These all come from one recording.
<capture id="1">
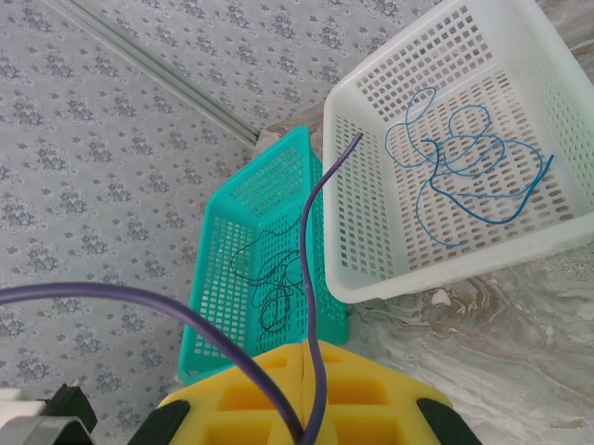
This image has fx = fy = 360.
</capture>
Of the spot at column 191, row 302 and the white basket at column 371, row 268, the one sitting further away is the spot at column 191, row 302.
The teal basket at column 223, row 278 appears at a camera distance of 62cm.
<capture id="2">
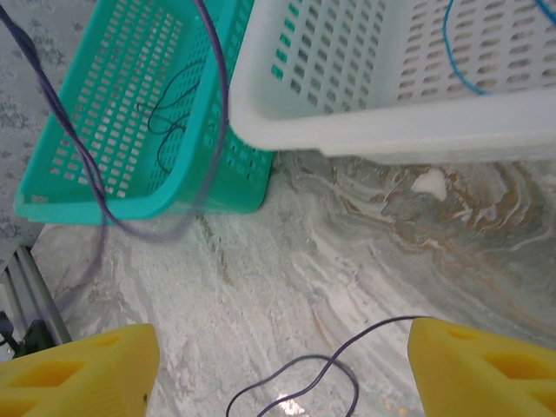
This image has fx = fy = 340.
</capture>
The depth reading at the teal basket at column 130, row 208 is 19cm.
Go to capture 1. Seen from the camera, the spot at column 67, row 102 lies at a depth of 69cm.
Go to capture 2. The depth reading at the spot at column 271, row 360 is 23cm.
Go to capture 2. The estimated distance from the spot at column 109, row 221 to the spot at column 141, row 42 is 30cm.
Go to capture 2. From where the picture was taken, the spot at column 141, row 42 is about 41cm away.
